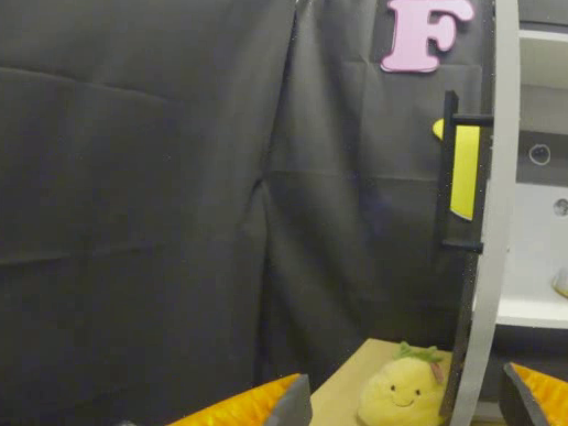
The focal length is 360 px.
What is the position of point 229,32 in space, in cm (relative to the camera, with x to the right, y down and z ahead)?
(-21.7, -63.4, 98.4)

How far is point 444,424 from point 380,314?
0.561 m

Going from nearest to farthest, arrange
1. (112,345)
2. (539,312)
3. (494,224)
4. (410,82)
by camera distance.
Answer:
1. (494,224)
2. (539,312)
3. (112,345)
4. (410,82)

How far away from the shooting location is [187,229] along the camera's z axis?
38.37 inches

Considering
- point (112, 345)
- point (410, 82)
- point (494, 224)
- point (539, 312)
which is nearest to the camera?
point (494, 224)

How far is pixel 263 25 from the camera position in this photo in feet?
3.598

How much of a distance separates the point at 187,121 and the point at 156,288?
511 mm

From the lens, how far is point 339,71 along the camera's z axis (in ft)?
3.793

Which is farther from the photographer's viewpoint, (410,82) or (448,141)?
(410,82)

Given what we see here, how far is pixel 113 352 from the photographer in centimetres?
77.3

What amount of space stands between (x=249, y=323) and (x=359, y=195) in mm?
625

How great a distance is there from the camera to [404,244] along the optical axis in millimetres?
1090

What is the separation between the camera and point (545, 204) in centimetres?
61.1

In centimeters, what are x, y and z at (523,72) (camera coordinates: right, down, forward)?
(46.0, -33.2, 53.3)

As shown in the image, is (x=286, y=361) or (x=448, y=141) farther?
(x=286, y=361)

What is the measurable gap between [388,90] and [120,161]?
0.861 metres

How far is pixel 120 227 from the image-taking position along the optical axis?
808 millimetres

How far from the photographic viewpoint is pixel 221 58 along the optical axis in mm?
987

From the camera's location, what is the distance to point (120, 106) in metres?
0.759

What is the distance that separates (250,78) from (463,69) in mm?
710

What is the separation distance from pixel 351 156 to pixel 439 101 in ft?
1.192

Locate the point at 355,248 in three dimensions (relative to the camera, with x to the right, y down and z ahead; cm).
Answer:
(23.8, 13.7, 117.5)
